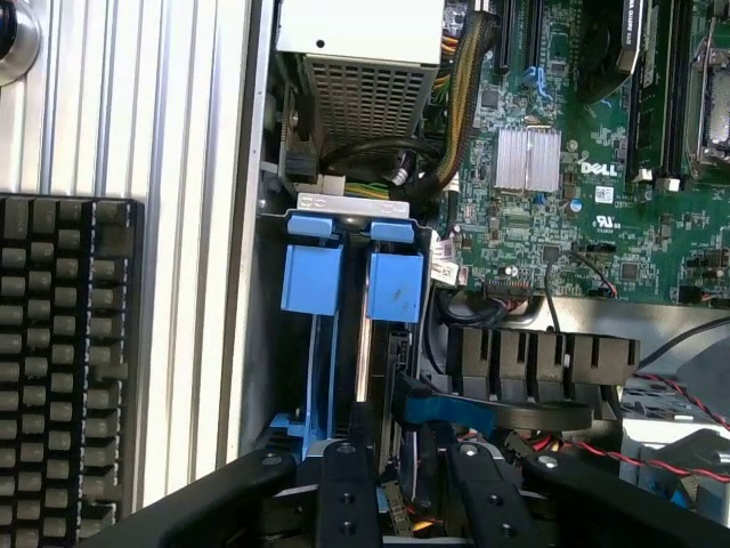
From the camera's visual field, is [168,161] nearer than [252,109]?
No

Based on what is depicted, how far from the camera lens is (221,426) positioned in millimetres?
336

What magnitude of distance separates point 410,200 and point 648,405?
0.20 metres

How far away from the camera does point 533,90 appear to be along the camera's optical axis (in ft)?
1.05

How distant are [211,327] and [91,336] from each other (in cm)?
7.8

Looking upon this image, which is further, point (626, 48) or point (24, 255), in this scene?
point (24, 255)

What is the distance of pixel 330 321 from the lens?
216mm

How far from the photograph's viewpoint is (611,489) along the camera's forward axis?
8.8 cm

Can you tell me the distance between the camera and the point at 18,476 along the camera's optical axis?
30.0 cm

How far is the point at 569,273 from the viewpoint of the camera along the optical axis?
12.62 inches

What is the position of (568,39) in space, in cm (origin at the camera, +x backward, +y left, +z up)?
(-32.1, -14.8, 17.3)

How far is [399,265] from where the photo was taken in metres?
0.18

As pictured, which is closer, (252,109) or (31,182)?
(252,109)

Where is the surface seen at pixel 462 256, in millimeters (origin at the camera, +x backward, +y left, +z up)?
(-320, -70, 16)

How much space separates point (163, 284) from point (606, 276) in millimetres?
325

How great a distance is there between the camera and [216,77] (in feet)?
1.11

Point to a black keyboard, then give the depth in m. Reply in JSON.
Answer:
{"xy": [63, 367], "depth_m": 0.302}

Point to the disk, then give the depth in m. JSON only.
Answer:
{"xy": [396, 288], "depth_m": 0.179}

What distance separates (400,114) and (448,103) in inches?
1.45
